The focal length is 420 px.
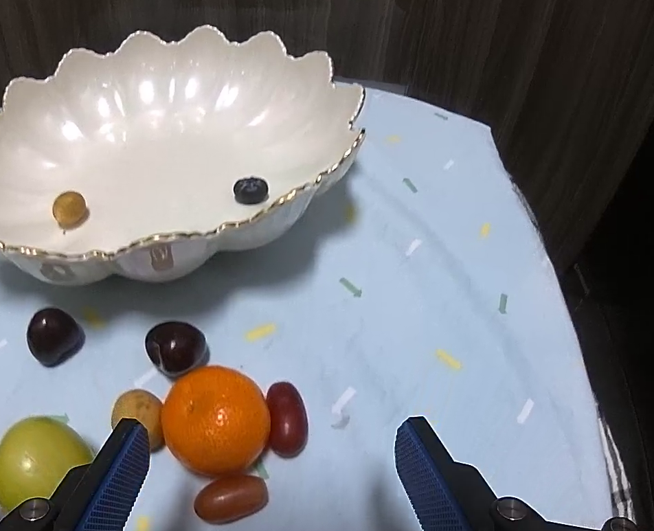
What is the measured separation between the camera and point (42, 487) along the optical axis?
0.11 meters

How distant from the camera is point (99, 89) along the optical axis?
1.025 feet

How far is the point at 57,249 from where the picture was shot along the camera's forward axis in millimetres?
225

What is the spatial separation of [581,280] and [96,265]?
81.0 centimetres

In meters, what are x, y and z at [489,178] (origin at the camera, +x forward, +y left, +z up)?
(0.321, -0.132, 0.071)

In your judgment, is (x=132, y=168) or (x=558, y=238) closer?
(x=132, y=168)

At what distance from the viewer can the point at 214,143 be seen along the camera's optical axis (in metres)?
0.32

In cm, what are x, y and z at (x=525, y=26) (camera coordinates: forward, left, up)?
(46.4, -27.7, 32.7)

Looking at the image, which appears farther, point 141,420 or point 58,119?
point 58,119

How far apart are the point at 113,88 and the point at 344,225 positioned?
24.1 cm

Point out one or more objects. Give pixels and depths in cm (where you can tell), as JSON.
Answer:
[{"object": "small tan fruit", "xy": [138, 411]}, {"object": "red oval fruit", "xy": [287, 417], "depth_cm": 17.0}, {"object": "blueberry", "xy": [250, 190], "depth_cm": 26.1}]

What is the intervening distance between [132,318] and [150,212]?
8.0 centimetres

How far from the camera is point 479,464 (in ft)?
0.57

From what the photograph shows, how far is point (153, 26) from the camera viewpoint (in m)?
0.47

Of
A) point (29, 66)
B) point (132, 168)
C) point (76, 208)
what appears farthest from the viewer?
point (29, 66)

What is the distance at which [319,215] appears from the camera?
0.907 feet

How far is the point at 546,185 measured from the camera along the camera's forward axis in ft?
2.18

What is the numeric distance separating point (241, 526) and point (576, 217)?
0.77 meters
